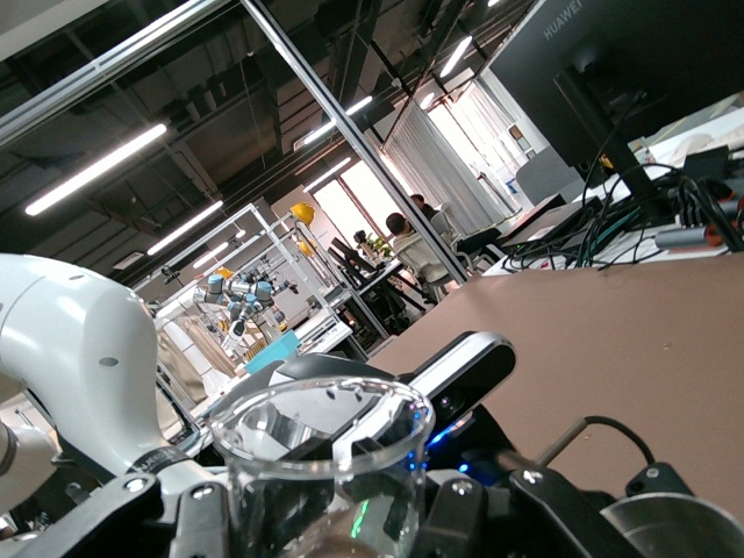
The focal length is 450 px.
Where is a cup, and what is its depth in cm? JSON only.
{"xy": [323, 452], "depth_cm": 13.2}
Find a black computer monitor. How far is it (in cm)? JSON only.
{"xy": [585, 64], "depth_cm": 83.4}
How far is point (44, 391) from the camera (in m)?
0.367
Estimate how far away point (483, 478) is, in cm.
18.9
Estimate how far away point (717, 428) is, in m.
0.353
